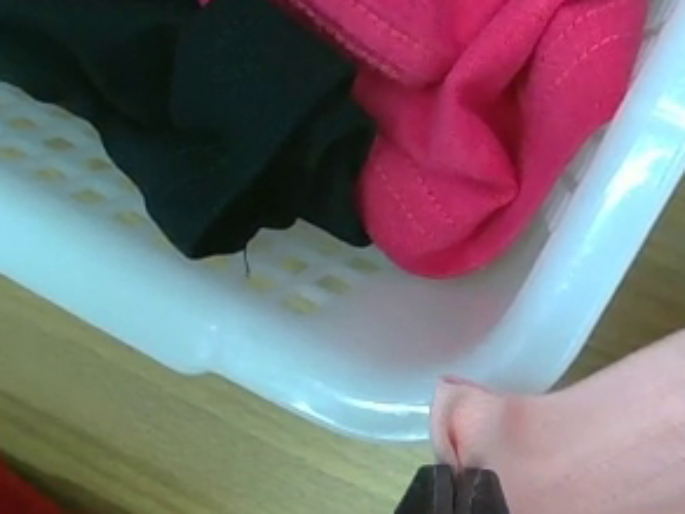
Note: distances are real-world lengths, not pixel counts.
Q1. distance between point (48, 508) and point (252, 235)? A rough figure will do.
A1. About 162 mm

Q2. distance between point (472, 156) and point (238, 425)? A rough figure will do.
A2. About 150 mm

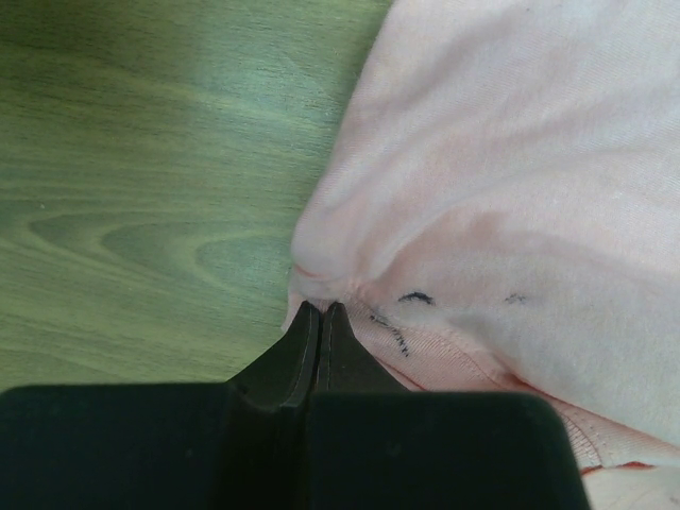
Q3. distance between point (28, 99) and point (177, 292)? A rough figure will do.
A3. About 81 mm

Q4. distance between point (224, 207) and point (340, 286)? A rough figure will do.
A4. About 50 mm

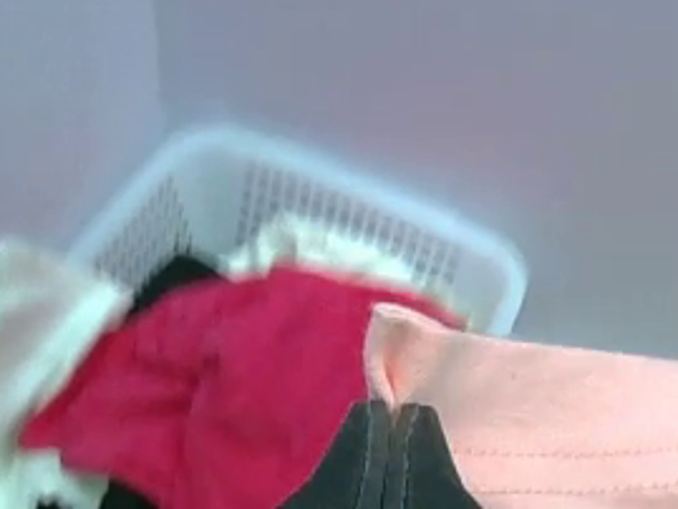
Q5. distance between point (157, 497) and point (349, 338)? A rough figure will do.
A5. About 153 mm

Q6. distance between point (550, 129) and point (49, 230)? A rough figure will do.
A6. About 309 mm

